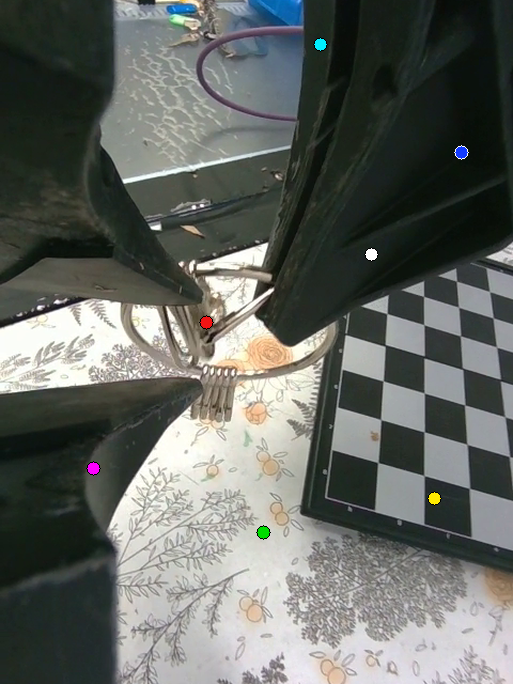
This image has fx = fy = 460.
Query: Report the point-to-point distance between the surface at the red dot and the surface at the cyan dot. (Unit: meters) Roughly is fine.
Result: 0.09 m
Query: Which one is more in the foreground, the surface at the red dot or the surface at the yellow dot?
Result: the surface at the red dot
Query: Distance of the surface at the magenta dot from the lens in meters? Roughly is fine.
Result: 0.06 m
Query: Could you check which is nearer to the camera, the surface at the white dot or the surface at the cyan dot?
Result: the surface at the cyan dot
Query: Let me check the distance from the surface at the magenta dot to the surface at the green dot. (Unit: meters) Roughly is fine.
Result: 0.27 m
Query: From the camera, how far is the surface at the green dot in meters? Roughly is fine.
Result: 0.31 m
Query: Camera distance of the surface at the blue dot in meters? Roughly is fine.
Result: 0.13 m
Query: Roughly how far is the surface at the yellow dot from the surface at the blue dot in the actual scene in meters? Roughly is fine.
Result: 0.27 m
